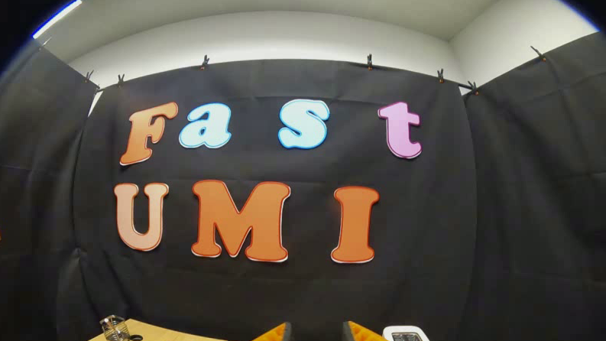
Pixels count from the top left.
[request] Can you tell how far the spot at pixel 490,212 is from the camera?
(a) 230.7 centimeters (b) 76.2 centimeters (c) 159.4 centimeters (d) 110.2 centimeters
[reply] b
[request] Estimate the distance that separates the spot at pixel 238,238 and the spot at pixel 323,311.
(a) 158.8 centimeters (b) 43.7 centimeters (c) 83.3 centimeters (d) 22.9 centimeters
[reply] b
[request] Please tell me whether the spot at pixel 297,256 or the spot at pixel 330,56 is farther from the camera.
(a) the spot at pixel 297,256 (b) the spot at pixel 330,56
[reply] b
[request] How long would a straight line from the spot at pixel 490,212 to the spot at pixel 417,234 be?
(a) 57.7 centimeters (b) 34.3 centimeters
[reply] b
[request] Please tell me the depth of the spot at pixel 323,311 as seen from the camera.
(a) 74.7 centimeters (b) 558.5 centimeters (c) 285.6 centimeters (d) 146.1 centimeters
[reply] a
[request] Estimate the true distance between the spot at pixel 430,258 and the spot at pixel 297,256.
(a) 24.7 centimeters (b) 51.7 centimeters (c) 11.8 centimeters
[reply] b
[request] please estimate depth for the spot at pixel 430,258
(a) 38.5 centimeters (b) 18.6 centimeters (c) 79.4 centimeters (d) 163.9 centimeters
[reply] c
